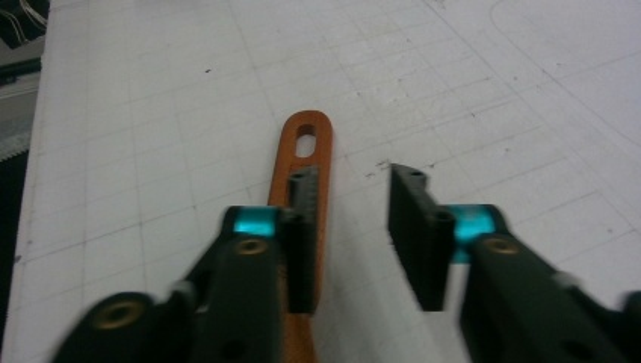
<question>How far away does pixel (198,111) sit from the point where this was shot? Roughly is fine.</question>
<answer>roughly 18 cm</answer>
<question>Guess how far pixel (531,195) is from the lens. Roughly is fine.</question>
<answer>roughly 14 cm</answer>
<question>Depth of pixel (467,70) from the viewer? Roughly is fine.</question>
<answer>roughly 18 cm</answer>
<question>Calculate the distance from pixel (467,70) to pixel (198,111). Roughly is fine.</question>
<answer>roughly 15 cm</answer>
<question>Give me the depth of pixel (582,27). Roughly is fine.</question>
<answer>roughly 20 cm</answer>
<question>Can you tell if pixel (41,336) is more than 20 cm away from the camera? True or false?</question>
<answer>false</answer>
